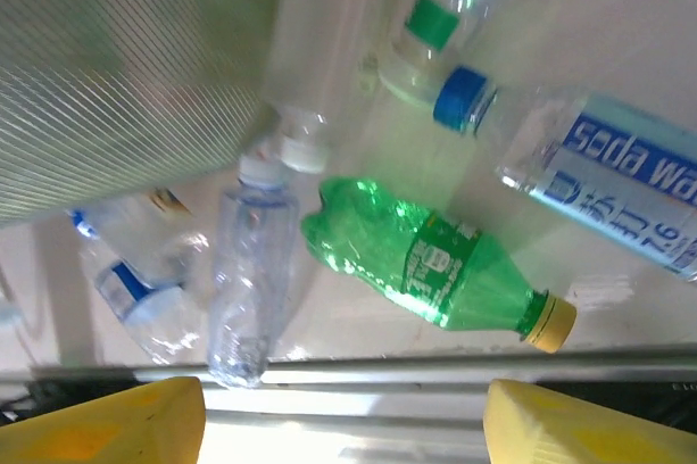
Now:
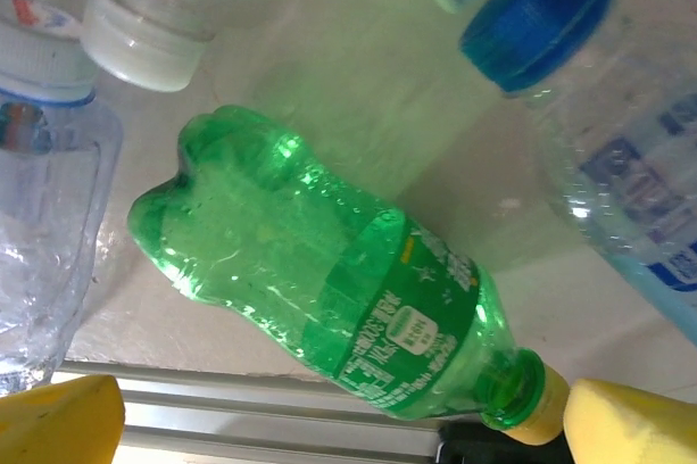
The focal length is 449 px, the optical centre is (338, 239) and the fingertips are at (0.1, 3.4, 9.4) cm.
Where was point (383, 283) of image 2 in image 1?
[416, 235]
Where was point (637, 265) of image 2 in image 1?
[541, 195]
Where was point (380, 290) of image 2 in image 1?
[414, 239]
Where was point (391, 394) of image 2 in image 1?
[434, 300]
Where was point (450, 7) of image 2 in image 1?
[428, 106]
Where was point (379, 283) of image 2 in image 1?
[414, 236]
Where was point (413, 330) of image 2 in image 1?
[436, 258]
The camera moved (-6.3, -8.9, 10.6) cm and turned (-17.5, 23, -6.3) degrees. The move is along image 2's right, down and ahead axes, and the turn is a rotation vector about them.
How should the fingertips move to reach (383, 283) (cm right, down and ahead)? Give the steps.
Same point in image 1: (416, 235)
Lens distortion: small
Corrected for the turn = (416, 235) rotated by (17.5, -23, 6.3) degrees = (239, 89)
Disparity in y = 89 - 283 = -194 px
Pixels from centre = 89 - 239 = -150 px
Depth = (focal length * move down - pixels from centre * move ahead) / disparity = (449 * (-8.9) - (-150) * 10.6) / (-194) = (-3996.1 - (-1590)) / (-194) = -2406.1 / (-194) = 12.4 cm
Right of the camera = (x - centre x) * depth / focal length = (383 - 338) * 12.4 / 449 = 1.2 cm
Down from the camera = (y - centre y) * depth / focal length = (283 - 239) * 12.4 / 449 = 1.2 cm
Offset = (right, down, depth) - fingertips = (1.2, 1.2, 12.4) - (0.1, 3.4, 9.4) = (1.1, -2.2, 3.0) cm
Between the fingers? no
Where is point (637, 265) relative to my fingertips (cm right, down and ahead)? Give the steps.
Same point in image 1: (541, 195)
Lens distortion: small
Corrected for the turn = (541, 195) rotated by (17.5, -23, 6.3) degrees = (365, 71)
Disparity in x = 365 - 637 = -272 px
Pixels from centre = 365 - 338 = 27 px
Depth = (focal length * move right - pixels from centre * move ahead) / disparity = (449 * (-6.3) - 27 * 10.6) / (-272) = (-2828.7 - 286.2) / (-272) = -3114.9 / (-272) = 11.5 cm
Right of the camera = (x - centre x) * depth / focal length = (637 - 338) * 11.5 / 449 = 7.7 cm
Down from the camera = (y - centre y) * depth / focal length = (265 - 239) * 11.5 / 449 = 0.7 cm
Offset = (right, down, depth) - fingertips = (7.7, 0.7, 11.5) - (0.1, 3.4, 9.4) = (7.6, -2.7, 2.1) cm
Between the fingers? no
